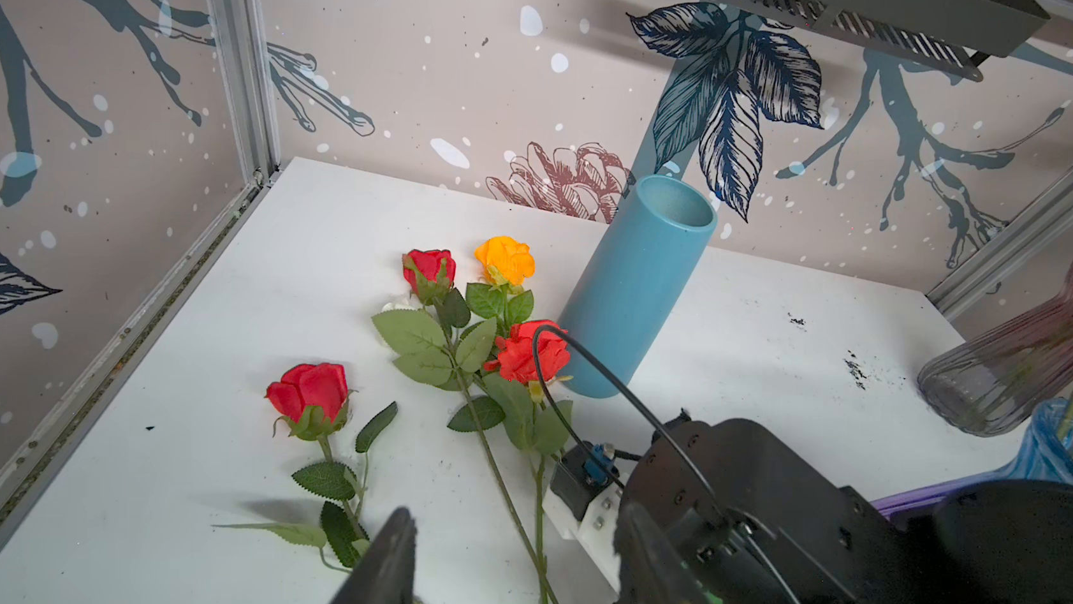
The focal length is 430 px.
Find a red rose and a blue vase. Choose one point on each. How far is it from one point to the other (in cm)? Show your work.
Red rose: pixel (310, 385), depth ≈ 35.3 cm
Blue vase: pixel (651, 249), depth ≈ 34.3 cm
Offset across the image ≈ 29.5 cm
Depth offset = 35.3 - 34.3 = 1.0 cm
Distance = sqrt(offset across the image^2 + depth offset^2) = sqrt(29.5^2 + 1.0^2) = 29.5 cm
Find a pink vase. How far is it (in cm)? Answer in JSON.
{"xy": [986, 382], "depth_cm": 53.9}
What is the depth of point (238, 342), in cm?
41.5
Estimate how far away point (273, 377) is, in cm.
39.9
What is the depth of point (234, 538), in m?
0.310
